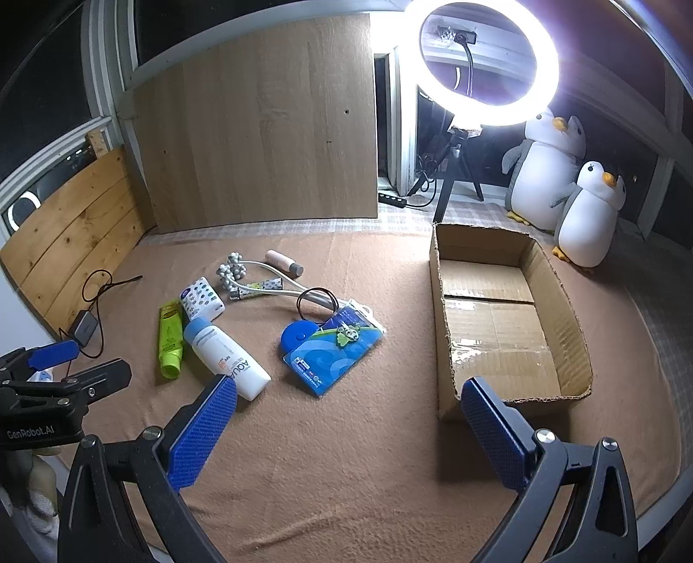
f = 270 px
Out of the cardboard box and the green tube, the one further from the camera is the green tube.
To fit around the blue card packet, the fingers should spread 6 cm.
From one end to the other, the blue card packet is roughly 11 cm.
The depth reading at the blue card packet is 31 cm.
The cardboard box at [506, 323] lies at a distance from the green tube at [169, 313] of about 49 cm.
